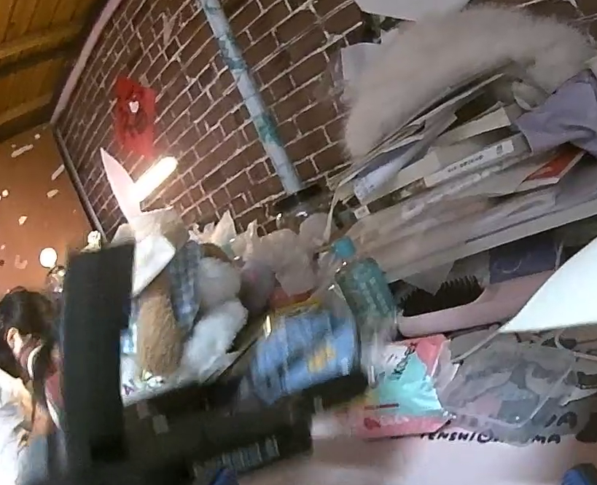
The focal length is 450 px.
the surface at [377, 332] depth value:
48.2 cm
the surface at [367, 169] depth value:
52.9 cm
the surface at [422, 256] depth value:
44.4 cm
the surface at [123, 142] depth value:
146.8 cm
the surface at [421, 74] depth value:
55.0 cm
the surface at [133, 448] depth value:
14.5 cm
